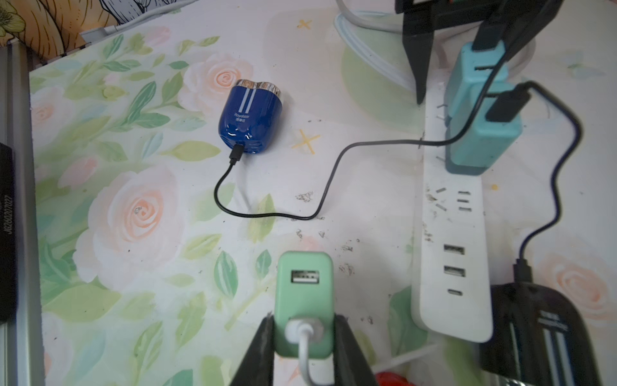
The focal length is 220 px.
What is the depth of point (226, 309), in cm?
17.1
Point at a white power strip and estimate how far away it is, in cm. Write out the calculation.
Location: (451, 287)
Edges: (451, 174), (451, 335)
Apparent size = 335 - 174 = 161 px
True size ≈ 10.8 cm
Distance = focal length * true size / apparent size = 220 * 10.8 / 161 = 14.8 cm
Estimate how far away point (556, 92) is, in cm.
22.3
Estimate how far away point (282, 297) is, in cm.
7.8
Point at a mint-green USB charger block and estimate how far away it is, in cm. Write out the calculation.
Location: (305, 298)
Edges: (275, 304), (333, 305)
Apparent size = sqrt((333 - 275)^2 + (305 - 304)^2) = 58 px
True size ≈ 2.1 cm
Distance = focal length * true size / apparent size = 220 * 2.1 / 58 = 8.0 cm
